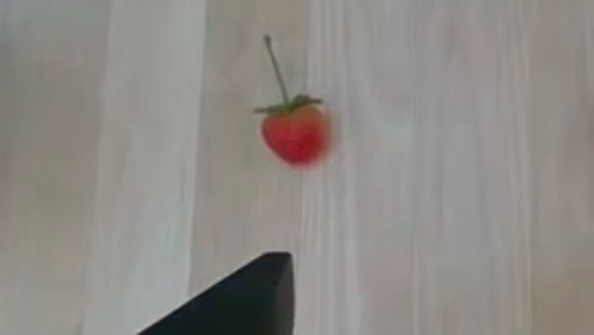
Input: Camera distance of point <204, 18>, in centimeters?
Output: 32.6 centimeters
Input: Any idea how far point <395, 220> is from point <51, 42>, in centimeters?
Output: 18.2 centimeters
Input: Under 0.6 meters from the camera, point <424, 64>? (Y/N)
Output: Y
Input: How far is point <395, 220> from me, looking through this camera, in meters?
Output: 0.286 meters
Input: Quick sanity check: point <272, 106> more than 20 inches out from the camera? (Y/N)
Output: N
